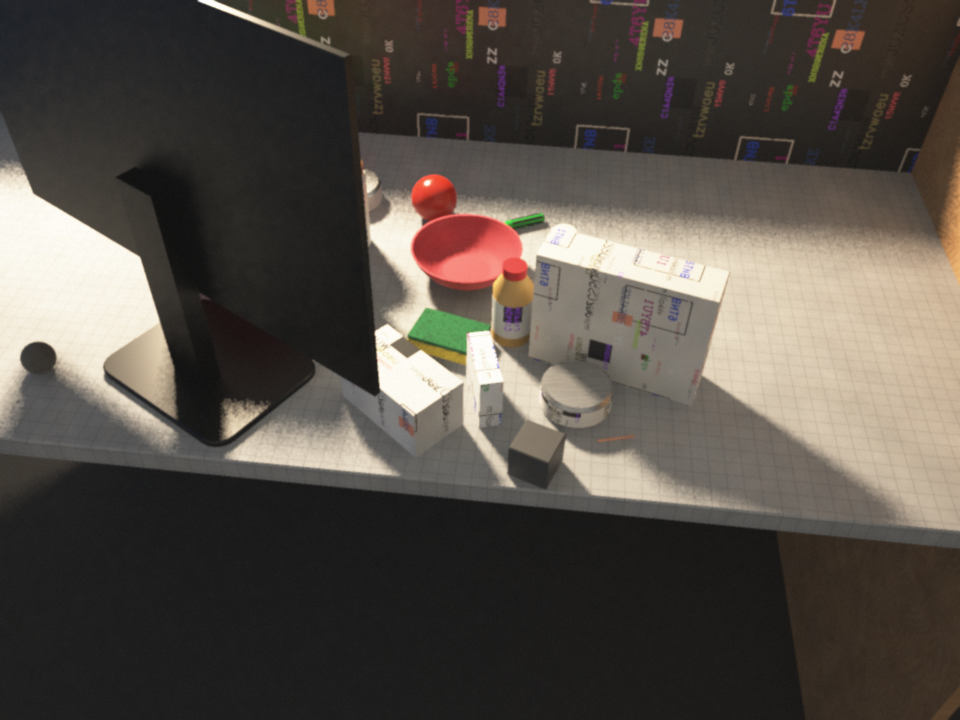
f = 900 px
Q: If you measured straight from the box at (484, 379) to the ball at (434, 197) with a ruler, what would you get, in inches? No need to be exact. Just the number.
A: 15
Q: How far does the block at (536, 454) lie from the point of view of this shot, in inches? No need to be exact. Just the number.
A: 37
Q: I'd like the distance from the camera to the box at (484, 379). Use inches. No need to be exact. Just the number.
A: 39
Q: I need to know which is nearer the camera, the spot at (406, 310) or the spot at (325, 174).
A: spot at (325, 174)
